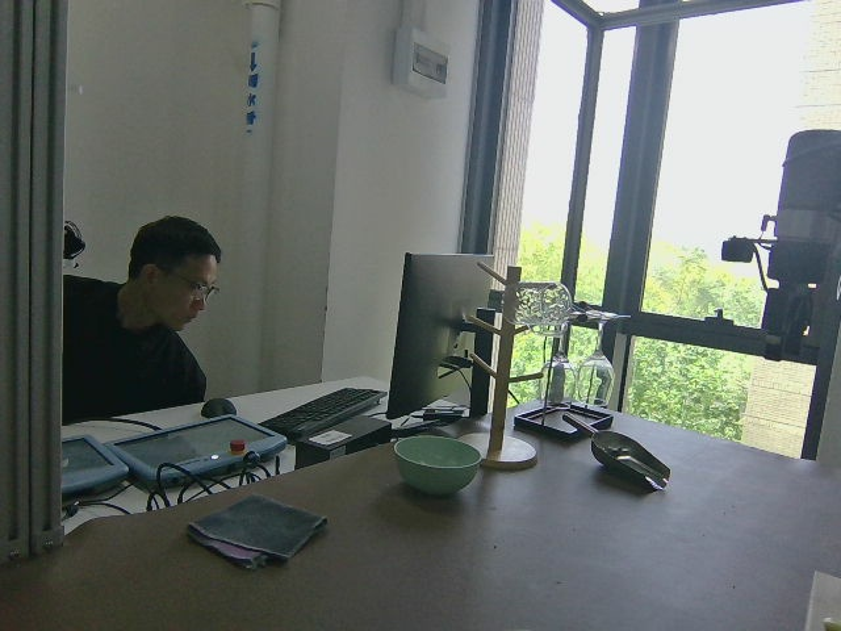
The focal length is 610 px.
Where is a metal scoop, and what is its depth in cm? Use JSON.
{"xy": [614, 450], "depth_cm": 108.1}
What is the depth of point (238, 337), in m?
2.727
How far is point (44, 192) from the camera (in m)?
0.602
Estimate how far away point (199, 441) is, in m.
1.227
